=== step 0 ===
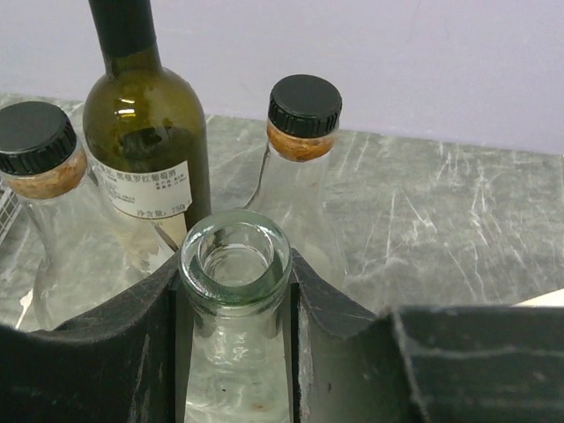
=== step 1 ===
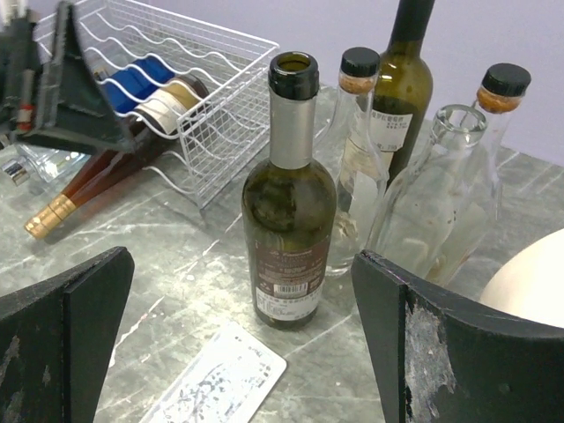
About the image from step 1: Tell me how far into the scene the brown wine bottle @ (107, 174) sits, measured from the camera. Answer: approximately 51 cm
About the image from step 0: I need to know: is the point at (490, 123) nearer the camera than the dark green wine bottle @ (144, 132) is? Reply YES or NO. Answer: NO
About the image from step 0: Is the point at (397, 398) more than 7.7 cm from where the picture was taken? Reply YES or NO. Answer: NO
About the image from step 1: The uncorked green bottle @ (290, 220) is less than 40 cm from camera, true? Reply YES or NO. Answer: YES
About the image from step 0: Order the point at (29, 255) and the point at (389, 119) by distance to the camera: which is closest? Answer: the point at (29, 255)
